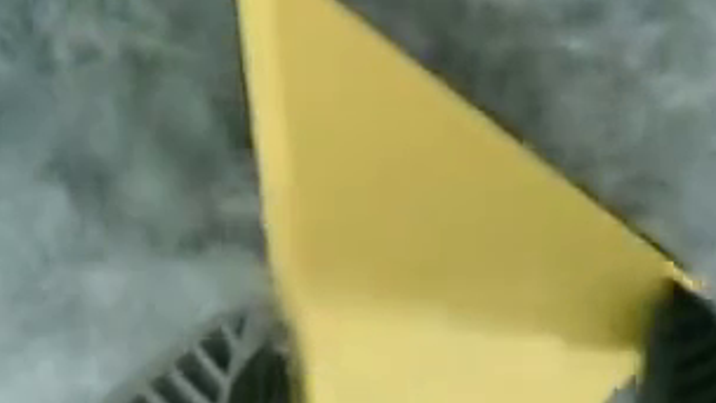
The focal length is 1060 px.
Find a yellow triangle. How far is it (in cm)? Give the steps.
Location: (465, 302)
Endpoints: (288, 319), (676, 270)
Size in the image = sqrt((676 - 288)**2 + (319 - 270)**2) = 391 px
Actual size ~ 4.4 cm
Distance = focal length * actual size / size in the image = 1060 * 4.4 / 391 = 11.9 cm
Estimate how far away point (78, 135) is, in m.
0.115
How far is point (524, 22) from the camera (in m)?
0.111
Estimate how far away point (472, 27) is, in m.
0.111
